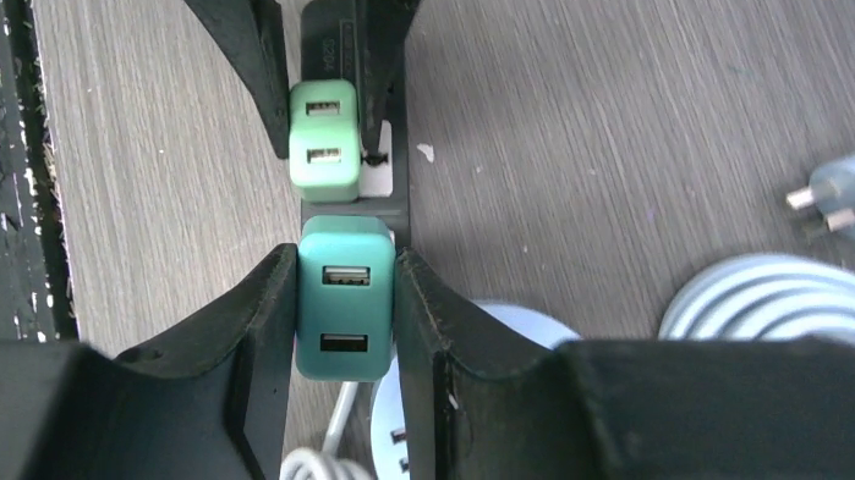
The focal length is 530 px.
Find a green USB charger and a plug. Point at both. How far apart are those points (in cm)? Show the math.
Green USB charger: pixel (323, 100), depth ~ 19.3 cm
Plug: pixel (842, 192), depth ~ 23.0 cm
Offset across the image ~ 22.8 cm
Depth offset = 23.0 - 19.3 = 3.7 cm
Total distance = sqrt(offset across the image**2 + depth offset**2) = sqrt(22.8**2 + 3.7**2) = 23.1 cm
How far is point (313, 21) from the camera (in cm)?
24.4
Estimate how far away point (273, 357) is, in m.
0.098
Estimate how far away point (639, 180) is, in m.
0.259
